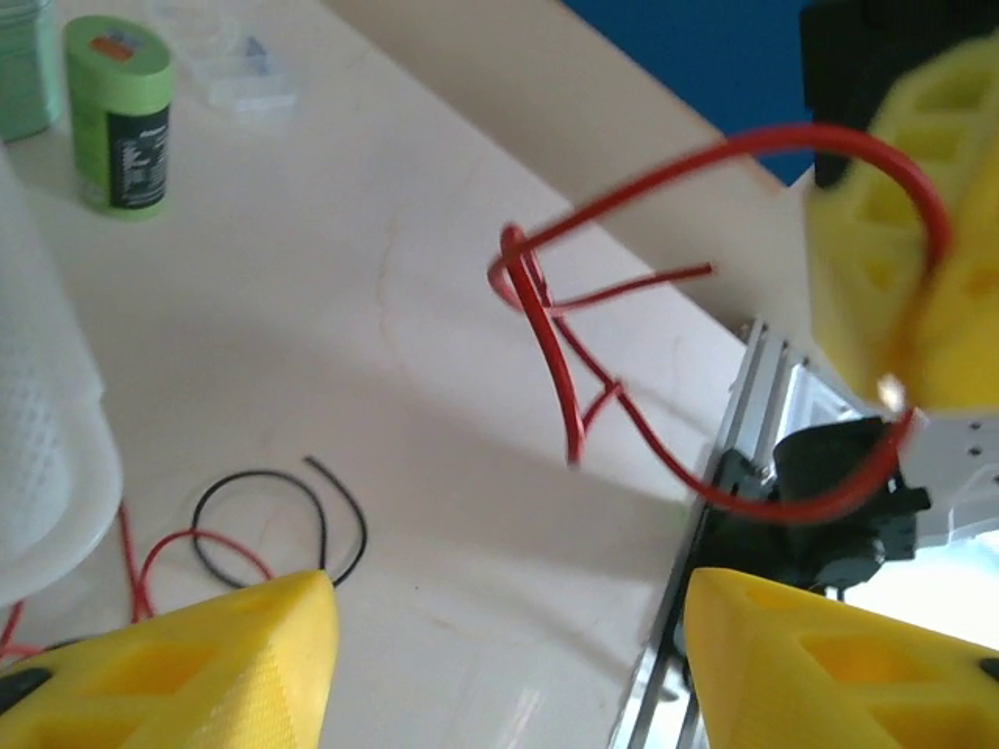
Prompt: In the direction the gripper is pointing, how far off is the green bottle at [119, 70]?
Response: The forward distance from the fingertips along the tool axis to the green bottle at [119, 70] is 281 mm.

Prompt: In the direction the gripper is pointing, how far off is the white basket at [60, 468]?
Response: The forward distance from the fingertips along the tool axis to the white basket is 110 mm.

Prompt: Side of the white basket with respect to the end effector: left or right?
Response: Relative to the end effector, the white basket falls on the left.

Prompt: For the next grasp on the green bottle at [119, 70], shift left or shift right?
Response: To grasp the green bottle at [119, 70], the jaws have to slide left.

